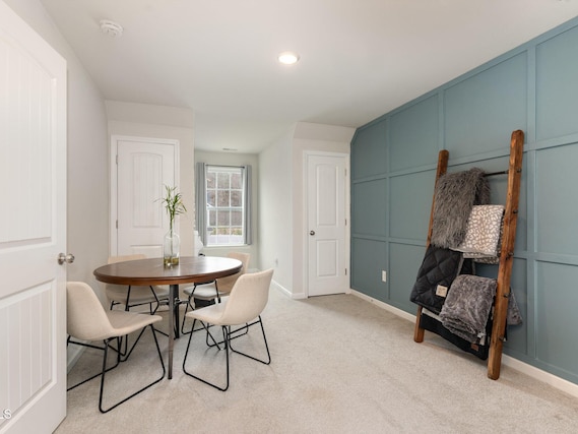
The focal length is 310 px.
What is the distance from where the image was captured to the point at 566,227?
1.92 m

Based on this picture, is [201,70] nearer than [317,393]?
No

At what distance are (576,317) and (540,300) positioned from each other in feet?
0.68

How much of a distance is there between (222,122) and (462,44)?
2.88 m

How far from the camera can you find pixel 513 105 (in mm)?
2244

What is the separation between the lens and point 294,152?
4.18 m

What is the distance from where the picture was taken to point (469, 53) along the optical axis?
231cm

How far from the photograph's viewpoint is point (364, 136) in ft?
13.5

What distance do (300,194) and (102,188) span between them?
2.29 m

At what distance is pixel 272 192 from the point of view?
16.9ft

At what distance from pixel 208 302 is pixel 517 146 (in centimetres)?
338

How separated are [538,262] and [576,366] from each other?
2.18 feet

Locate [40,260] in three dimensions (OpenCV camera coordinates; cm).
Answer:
(-119, 21, 153)

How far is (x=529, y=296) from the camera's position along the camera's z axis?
2.11 m

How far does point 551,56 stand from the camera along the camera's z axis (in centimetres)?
201

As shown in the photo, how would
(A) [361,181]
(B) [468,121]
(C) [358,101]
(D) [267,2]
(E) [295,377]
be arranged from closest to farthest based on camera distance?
(D) [267,2] < (E) [295,377] < (B) [468,121] < (C) [358,101] < (A) [361,181]

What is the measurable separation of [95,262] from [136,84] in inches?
68.6

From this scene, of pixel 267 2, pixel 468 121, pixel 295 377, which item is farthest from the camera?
pixel 468 121

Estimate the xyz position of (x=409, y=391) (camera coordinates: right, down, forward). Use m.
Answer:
(0.78, 1.12, 1.94)

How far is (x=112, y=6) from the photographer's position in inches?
73.9

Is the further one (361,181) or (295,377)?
(361,181)

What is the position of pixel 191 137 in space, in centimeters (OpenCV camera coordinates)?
(-116, -95, 375)

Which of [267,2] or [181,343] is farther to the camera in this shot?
[181,343]
